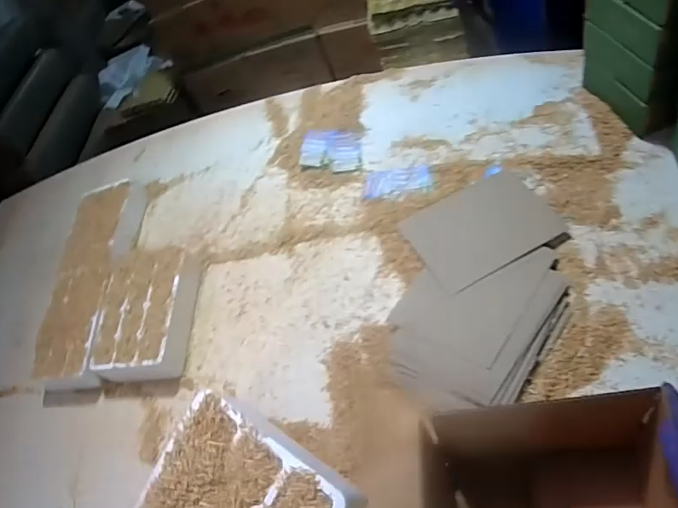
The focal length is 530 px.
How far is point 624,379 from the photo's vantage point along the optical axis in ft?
2.152

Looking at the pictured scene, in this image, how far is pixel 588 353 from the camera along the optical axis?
689mm

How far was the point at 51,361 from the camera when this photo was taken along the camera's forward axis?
958 millimetres

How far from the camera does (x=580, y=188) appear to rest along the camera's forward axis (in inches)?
33.87

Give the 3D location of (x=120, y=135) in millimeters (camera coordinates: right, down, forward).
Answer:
(-1061, -592, 2338)

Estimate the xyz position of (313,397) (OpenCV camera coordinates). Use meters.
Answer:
(-0.043, 0.222, 0.797)

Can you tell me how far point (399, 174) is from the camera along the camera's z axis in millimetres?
997

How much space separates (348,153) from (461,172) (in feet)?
0.793

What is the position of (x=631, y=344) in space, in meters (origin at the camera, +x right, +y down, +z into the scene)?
(0.431, 0.125, 0.682)

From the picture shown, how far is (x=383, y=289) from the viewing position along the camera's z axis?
0.866 metres

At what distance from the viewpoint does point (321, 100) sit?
118.1 centimetres

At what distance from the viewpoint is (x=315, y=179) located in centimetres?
105.0

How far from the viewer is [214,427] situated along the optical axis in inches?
18.09
